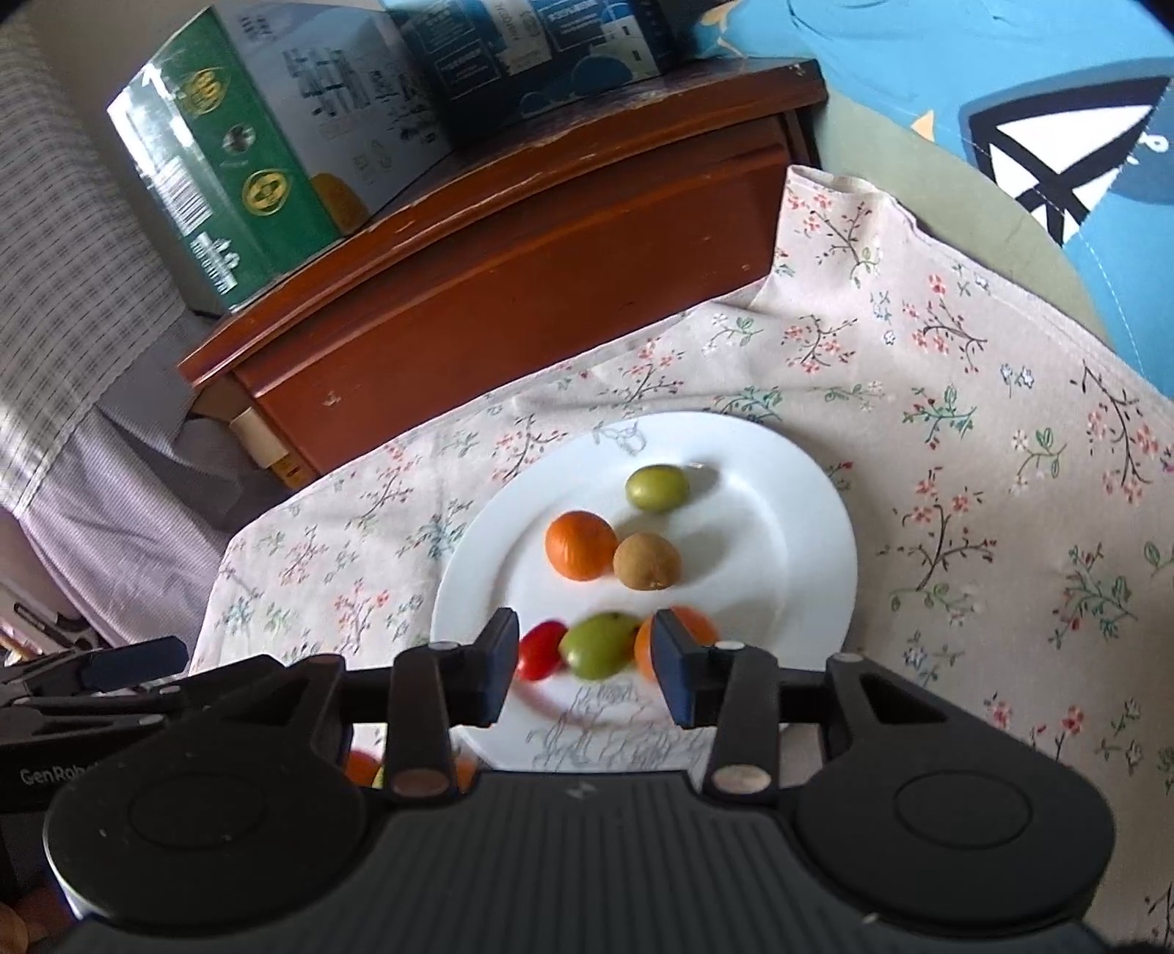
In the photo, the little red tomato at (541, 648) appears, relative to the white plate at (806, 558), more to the left.
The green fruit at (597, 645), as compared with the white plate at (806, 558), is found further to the left in the image.
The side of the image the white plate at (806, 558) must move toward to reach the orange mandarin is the left.
